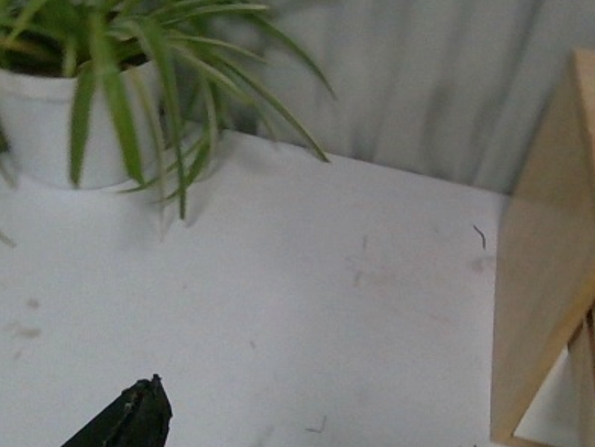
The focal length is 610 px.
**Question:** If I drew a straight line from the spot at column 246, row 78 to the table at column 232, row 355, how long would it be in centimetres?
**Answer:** 28.9 cm.

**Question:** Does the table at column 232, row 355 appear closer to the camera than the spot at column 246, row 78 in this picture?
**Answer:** Yep.

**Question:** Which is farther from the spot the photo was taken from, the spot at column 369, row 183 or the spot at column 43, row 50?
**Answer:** The spot at column 369, row 183.

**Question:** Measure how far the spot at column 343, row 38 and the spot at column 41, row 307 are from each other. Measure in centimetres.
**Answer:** 37.2 cm.

